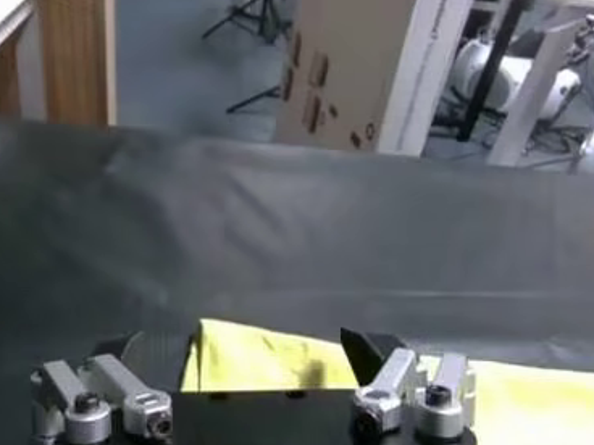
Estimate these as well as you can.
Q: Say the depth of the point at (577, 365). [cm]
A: 29.9
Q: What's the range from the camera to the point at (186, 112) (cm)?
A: 235.6
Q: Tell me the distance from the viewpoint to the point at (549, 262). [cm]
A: 37.2
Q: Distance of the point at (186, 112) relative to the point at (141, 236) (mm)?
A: 2146
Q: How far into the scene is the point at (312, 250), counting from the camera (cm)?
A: 33.2
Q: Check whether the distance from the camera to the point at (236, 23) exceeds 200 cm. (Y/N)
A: Y
